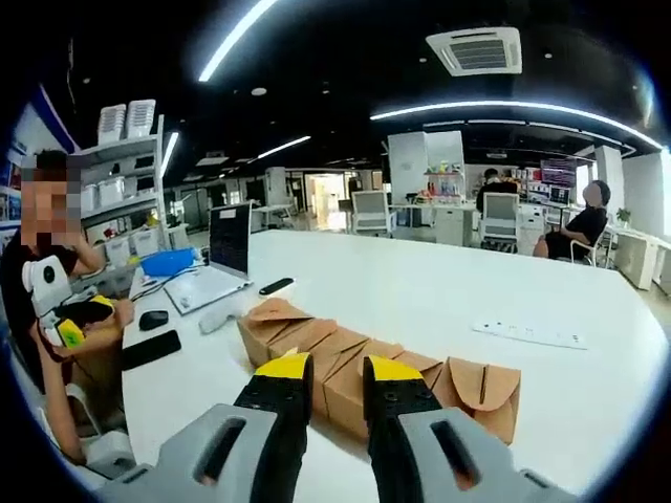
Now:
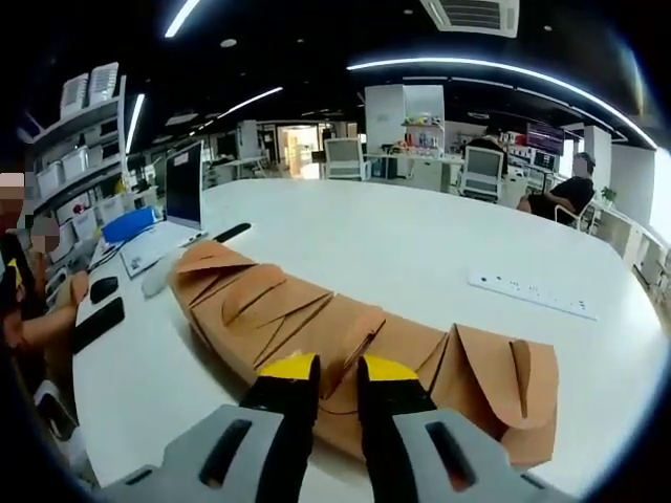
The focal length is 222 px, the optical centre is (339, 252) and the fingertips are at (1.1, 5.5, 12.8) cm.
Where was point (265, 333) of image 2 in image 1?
[327, 363]
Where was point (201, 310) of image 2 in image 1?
[275, 348]
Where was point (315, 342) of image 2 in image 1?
[359, 367]
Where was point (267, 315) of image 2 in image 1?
[327, 353]
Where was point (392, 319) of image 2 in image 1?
[408, 353]
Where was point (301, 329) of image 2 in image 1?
[350, 360]
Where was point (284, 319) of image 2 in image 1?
[339, 355]
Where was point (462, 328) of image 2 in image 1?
[453, 359]
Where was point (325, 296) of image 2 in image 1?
[365, 340]
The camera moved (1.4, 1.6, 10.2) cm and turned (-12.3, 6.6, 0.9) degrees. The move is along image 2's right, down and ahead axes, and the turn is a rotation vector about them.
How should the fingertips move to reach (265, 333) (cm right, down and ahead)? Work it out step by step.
Match in image 1: (327, 363)
Lens distortion: too large to triangulate
Depth by eye ≈ 14.3 cm
Right of the camera ≈ -5.2 cm
Down from the camera ≈ 5.7 cm
Offset = (right, down, depth) - fingertips = (-5.2, 5.7, 14.3) - (1.1, 5.5, 12.8) = (-6.3, 0.2, 1.5) cm
Would closing now pinch that exact spot? no
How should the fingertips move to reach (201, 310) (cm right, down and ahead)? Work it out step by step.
Match in image 1: (275, 348)
Lens distortion: too large to triangulate
Depth by eye ≈ 16.4 cm
Right of the camera ≈ -12.2 cm
Down from the camera ≈ 5.1 cm
Offset = (right, down, depth) - fingertips = (-12.2, 5.1, 16.4) - (1.1, 5.5, 12.8) = (-13.3, -0.4, 3.6) cm
Would closing now pinch that exact spot? no
